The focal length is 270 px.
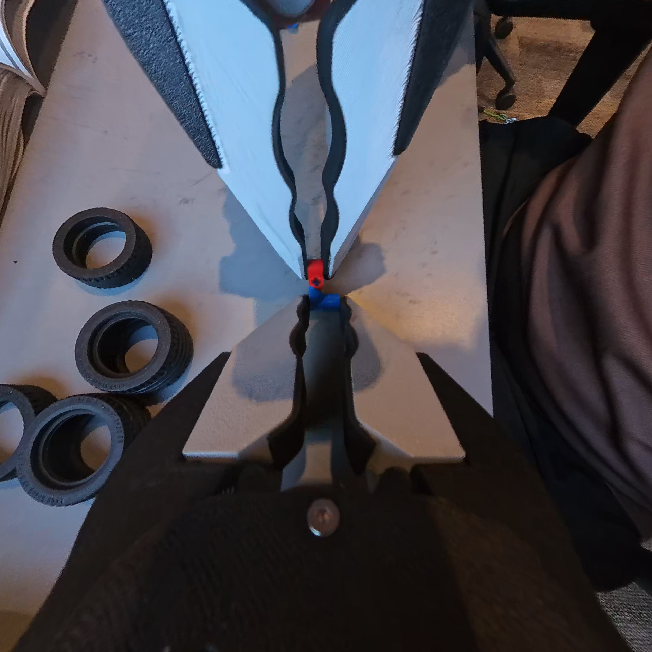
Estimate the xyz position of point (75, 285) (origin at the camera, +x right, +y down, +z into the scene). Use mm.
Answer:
(-138, -23, 151)

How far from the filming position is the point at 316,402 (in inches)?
5.61

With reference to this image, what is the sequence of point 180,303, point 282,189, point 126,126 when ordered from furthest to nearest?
point 126,126 → point 180,303 → point 282,189

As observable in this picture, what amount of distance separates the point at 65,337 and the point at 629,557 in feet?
1.33

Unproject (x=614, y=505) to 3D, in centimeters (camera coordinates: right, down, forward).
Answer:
(22.7, 14.1, 21.5)

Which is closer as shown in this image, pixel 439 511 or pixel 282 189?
pixel 439 511

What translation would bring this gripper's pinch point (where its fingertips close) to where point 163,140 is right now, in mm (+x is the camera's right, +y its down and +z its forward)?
(-105, -105, 25)

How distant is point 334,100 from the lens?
0.09m

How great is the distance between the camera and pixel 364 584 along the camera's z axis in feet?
0.14

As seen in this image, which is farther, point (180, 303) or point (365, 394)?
point (180, 303)

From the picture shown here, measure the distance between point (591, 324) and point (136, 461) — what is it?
24.7 cm

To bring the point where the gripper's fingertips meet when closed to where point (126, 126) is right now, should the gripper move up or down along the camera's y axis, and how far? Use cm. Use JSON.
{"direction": "up", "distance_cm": 11.5}

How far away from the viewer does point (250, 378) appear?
0.278 ft

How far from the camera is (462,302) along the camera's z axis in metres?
0.16

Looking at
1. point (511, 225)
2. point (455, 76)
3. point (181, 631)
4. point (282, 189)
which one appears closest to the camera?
point (181, 631)

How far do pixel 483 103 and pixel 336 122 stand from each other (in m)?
1.44

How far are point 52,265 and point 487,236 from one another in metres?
0.34

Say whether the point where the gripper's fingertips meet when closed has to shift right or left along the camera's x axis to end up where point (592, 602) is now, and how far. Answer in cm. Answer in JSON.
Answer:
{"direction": "right", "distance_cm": 4.3}

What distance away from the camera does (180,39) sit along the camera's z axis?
0.229 ft

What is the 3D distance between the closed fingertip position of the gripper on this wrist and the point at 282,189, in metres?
0.06

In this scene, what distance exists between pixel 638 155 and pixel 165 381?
308 mm

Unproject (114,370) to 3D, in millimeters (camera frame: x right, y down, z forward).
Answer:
(-99, 21, 128)

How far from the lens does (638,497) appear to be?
204 mm

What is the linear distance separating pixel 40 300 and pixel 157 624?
0.18 metres

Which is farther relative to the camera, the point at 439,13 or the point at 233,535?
the point at 439,13

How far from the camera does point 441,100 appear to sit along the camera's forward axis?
196 millimetres

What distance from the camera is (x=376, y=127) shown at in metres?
0.09
